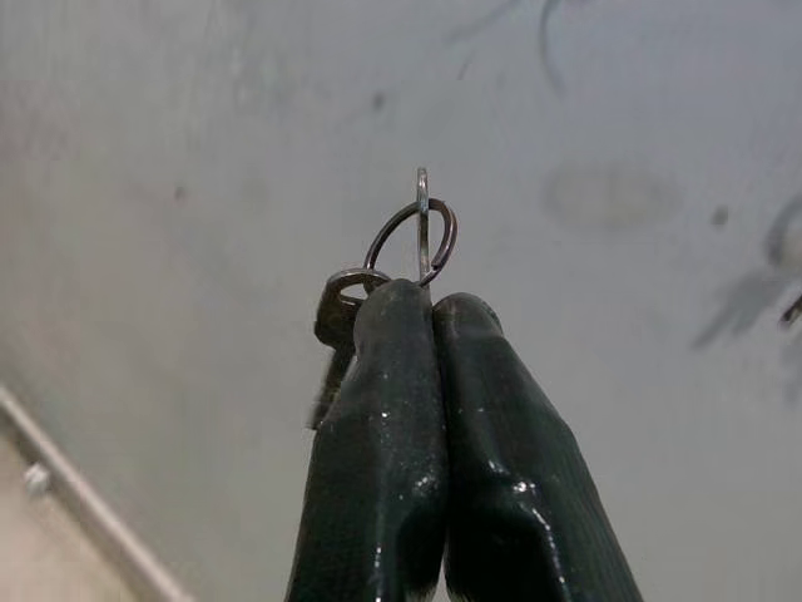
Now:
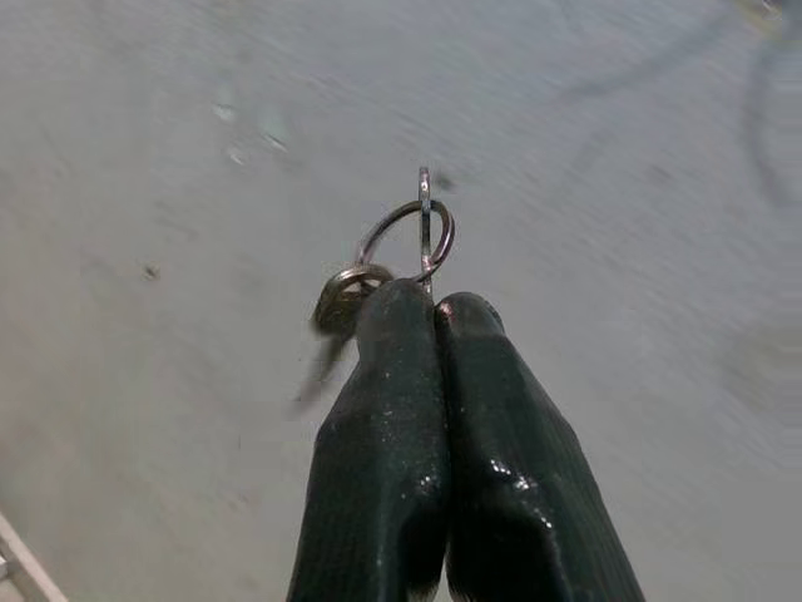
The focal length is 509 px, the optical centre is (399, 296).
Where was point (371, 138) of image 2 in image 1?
[337, 83]
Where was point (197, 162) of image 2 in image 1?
[216, 114]
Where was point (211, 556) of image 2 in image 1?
[225, 442]
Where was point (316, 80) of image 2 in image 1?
[300, 47]
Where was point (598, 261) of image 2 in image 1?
[480, 148]
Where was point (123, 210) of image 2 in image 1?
[158, 159]
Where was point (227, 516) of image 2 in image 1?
[238, 401]
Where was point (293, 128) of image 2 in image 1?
[285, 82]
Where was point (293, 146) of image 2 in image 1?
[285, 94]
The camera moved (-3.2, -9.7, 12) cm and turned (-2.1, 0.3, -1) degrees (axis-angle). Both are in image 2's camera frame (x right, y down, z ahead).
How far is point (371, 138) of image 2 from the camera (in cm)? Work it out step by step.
Same point in image 1: (337, 83)
Lens distortion: small
Corrected for the turn = (337, 83) rotated by (2.1, -0.3, 1) degrees = (337, 59)
Shift in y = 59 - 138 = -79 px
Pixels from centre = 59 - 296 = -237 px
Depth = (focal length · move down - pixels from centre · move ahead) / shift = (509 · (-9.7) - (-237) · 12) / (-79) = (-4937.3 - (-2844)) / (-79) = -2093.3 / (-79) = 26.5 cm
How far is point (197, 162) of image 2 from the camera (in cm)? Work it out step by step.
Same point in image 1: (216, 114)
Lens distortion: small
Corrected for the turn = (216, 114) rotated by (2.1, -0.3, 1) degrees = (214, 89)
Shift in y = 89 - 162 = -73 px
Pixels from centre = 89 - 296 = -207 px
Depth = (focal length · move down - pixels from centre · move ahead) / shift = (509 · (-9.7) - (-207) · 12) / (-73) = (-4937.3 - (-2484)) / (-73) = -2453.3 / (-73) = 33.6 cm
